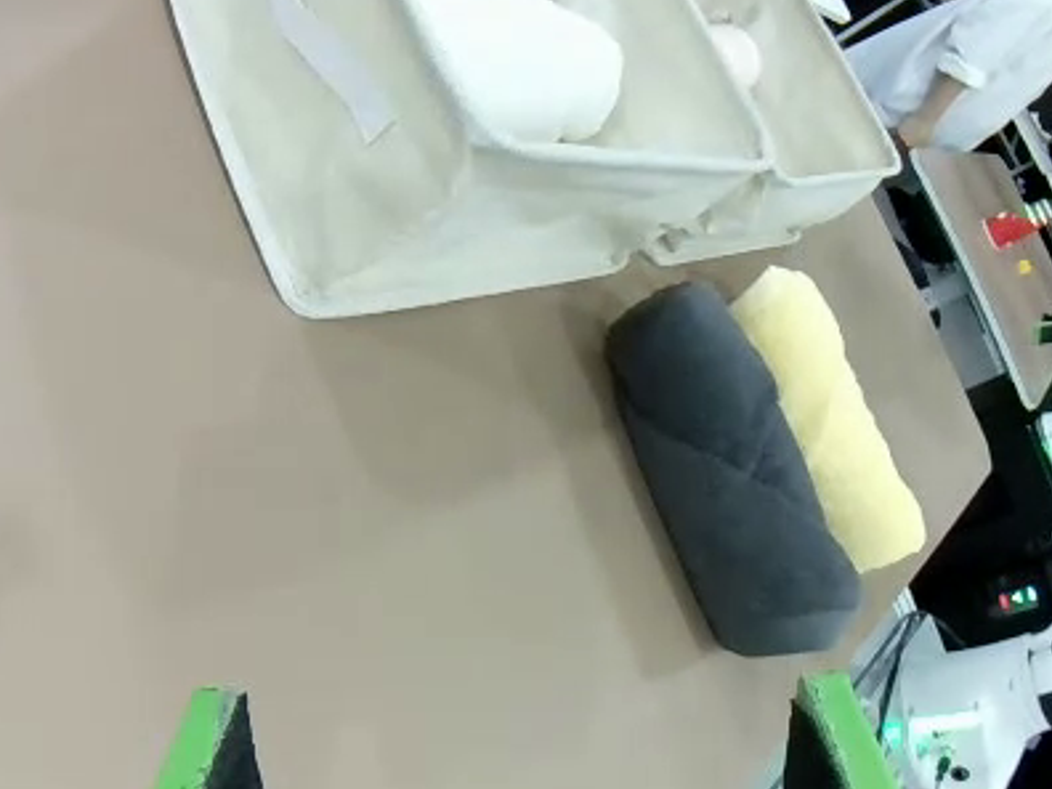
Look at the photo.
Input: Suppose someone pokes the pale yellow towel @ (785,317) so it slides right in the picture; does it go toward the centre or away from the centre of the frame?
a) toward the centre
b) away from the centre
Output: b
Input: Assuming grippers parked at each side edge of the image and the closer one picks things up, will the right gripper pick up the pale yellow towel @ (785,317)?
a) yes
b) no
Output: a
